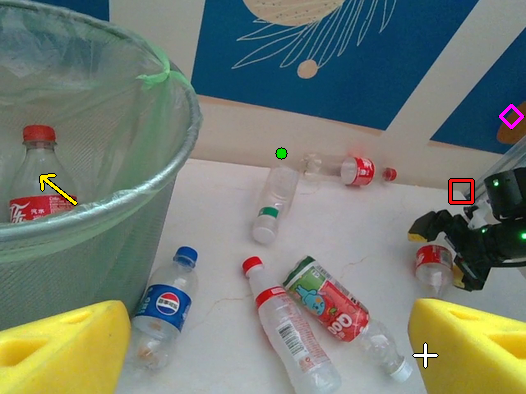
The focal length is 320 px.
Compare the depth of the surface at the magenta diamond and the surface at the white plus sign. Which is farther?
surface at the magenta diamond
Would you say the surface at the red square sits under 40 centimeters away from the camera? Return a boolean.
False
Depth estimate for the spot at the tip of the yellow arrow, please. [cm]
34.9
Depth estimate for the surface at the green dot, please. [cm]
69.1
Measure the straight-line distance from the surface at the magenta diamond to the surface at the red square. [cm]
25.3
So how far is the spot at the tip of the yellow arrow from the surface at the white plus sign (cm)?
39.3
